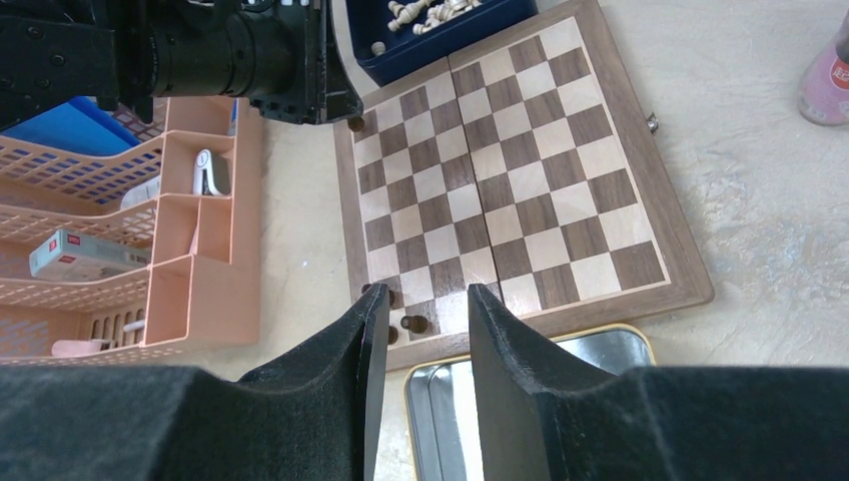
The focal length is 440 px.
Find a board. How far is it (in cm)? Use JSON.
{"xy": [505, 185], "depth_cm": 37.4}
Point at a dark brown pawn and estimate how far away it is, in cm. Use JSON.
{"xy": [413, 323], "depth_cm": 36.1}
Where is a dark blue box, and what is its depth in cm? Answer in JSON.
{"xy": [413, 50], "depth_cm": 42.4}
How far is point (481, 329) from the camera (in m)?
0.109
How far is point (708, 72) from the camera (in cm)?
35.1
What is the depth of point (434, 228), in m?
0.394
